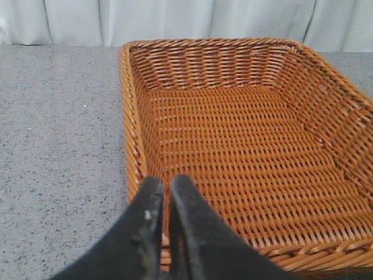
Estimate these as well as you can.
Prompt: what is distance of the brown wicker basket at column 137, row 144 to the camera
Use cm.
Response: 28.6 cm

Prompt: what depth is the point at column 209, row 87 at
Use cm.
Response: 48.6 cm

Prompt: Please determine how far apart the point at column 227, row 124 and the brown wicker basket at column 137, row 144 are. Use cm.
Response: 15.9 cm

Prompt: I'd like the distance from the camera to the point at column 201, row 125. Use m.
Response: 0.415 m

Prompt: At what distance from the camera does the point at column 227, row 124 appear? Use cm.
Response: 42.1 cm

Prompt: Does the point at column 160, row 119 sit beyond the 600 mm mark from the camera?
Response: no

